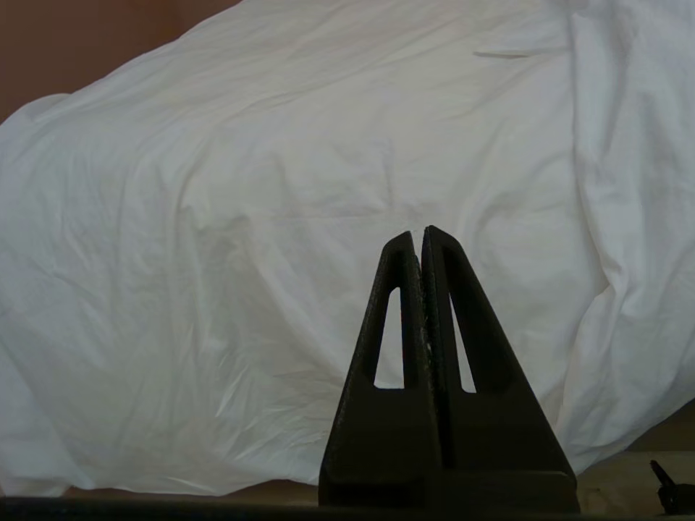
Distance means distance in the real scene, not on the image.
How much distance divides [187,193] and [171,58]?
0.46 m

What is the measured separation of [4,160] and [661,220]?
72.2cm

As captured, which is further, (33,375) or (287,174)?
(33,375)

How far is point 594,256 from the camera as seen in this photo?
402 mm

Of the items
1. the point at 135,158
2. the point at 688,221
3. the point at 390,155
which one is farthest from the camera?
the point at 135,158

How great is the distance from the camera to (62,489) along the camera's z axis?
2.041 feet

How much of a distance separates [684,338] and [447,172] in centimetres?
24.8

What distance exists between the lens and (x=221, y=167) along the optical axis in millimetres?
503

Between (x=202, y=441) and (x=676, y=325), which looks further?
(x=202, y=441)

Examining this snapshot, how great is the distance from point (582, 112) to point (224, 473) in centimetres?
56.1

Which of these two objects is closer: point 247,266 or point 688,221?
point 688,221

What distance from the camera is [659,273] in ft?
1.20

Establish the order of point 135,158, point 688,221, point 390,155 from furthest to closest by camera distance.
1. point 135,158
2. point 390,155
3. point 688,221

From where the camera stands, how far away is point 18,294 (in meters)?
0.56

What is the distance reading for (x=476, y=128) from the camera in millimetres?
461

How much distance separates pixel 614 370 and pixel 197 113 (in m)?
0.52

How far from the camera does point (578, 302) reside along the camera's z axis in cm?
40.9

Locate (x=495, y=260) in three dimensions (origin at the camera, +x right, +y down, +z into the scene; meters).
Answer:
(0.138, 0.000, 0.430)

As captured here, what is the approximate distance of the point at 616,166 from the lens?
1.302 ft

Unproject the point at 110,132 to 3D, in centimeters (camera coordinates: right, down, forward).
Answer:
(-28.0, -15.3, 57.5)

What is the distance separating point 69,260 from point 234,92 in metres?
0.29

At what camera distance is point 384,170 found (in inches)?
18.08

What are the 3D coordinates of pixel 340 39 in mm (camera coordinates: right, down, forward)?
(-11, -382, 816)
